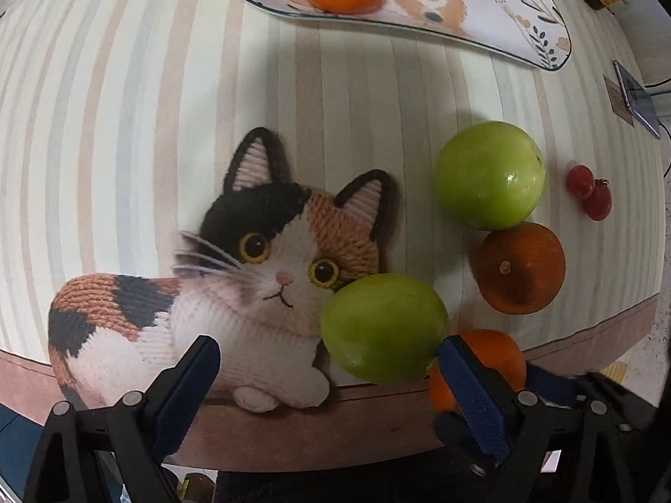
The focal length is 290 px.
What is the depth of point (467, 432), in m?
0.10
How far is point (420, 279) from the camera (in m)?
0.16
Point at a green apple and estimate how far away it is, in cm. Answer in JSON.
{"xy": [385, 328], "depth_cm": 11.5}
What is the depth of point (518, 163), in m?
0.10
